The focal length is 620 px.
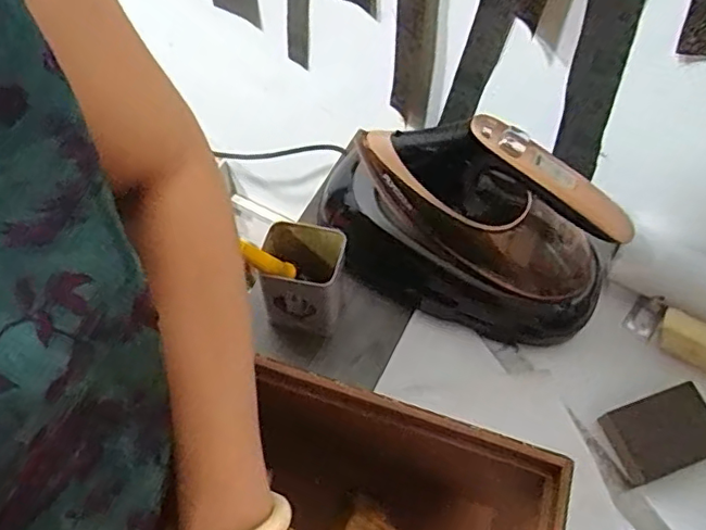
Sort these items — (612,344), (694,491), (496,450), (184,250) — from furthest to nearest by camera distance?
(612,344)
(694,491)
(496,450)
(184,250)

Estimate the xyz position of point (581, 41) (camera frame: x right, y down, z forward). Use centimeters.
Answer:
(20.8, -20.3, 56.4)

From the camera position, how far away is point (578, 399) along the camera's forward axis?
0.618 metres

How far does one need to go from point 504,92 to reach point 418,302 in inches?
9.14

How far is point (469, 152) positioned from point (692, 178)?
0.827 ft

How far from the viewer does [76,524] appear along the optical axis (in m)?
0.289

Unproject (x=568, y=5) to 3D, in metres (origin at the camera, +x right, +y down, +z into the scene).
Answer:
(0.188, -0.226, 0.541)

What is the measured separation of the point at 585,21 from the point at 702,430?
39.9 centimetres

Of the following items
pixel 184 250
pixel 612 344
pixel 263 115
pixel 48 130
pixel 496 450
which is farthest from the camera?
pixel 263 115

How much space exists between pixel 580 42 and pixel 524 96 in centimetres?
7.6

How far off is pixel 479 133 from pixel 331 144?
0.299m

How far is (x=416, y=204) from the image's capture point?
0.589 metres

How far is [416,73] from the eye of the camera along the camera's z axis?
0.655 metres

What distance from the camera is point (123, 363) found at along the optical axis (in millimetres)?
279

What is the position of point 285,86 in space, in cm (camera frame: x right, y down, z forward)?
(-8.3, -21.9, 75.9)

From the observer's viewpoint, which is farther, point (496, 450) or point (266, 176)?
point (266, 176)

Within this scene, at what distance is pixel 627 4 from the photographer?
0.511m

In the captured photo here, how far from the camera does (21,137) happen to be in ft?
0.677

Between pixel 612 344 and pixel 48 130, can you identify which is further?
pixel 612 344

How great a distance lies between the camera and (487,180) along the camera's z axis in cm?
58.1

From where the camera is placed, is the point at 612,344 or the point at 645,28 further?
the point at 612,344

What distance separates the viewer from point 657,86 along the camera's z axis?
0.556 m

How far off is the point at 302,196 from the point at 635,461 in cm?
60.3
